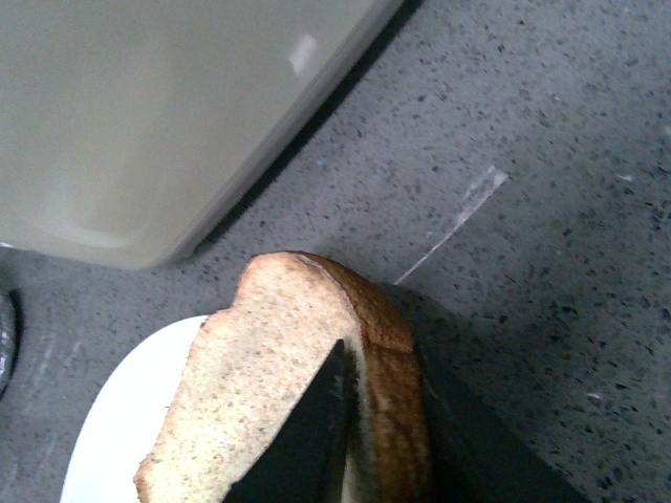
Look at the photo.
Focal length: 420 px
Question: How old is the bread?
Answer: I can't tell the bread's age from a photo.

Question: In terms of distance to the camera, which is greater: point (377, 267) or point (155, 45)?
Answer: point (377, 267)

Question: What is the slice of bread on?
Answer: The slice of bread is on a white plate.

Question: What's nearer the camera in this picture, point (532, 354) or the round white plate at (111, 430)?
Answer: point (532, 354)

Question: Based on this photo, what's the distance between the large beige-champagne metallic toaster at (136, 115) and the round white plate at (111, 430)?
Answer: 6.1 inches

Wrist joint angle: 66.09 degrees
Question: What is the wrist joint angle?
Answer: The wrist joint angle is 66.09 degrees.

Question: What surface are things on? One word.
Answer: Countertop

